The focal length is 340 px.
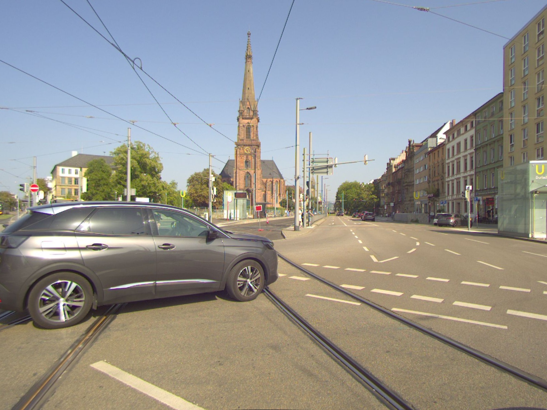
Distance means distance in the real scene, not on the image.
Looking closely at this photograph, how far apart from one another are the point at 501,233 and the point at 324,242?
11.1 meters

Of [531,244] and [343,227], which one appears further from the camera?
[343,227]

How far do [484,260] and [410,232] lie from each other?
343 inches

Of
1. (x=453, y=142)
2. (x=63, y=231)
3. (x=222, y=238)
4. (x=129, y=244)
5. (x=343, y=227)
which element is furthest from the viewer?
(x=453, y=142)

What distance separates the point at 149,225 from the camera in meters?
4.69

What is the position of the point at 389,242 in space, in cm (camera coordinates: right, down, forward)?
(437, 135, 1274)

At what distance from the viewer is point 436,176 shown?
7284 centimetres

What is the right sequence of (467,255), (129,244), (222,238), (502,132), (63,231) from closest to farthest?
(63,231) < (129,244) < (222,238) < (467,255) < (502,132)

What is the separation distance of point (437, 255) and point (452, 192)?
60.6 metres

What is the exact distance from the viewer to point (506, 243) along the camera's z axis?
41.3ft

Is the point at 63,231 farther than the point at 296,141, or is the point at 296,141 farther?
the point at 296,141

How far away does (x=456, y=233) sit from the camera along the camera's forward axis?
1693cm

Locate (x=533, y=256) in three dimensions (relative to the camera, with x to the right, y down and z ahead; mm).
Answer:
(7035, 1342, 9184)

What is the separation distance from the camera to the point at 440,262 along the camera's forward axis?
315 inches

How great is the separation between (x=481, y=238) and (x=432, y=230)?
4.55 meters

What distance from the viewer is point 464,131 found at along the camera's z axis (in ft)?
190

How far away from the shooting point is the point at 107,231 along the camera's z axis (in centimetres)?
450

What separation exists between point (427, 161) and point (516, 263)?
3097 inches

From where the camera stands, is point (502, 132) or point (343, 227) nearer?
point (343, 227)

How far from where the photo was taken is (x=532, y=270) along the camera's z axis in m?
7.01

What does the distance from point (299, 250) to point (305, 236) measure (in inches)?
187

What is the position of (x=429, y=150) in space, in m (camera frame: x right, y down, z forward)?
(35.79, -12.03, 77.67)

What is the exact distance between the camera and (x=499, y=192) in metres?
21.9
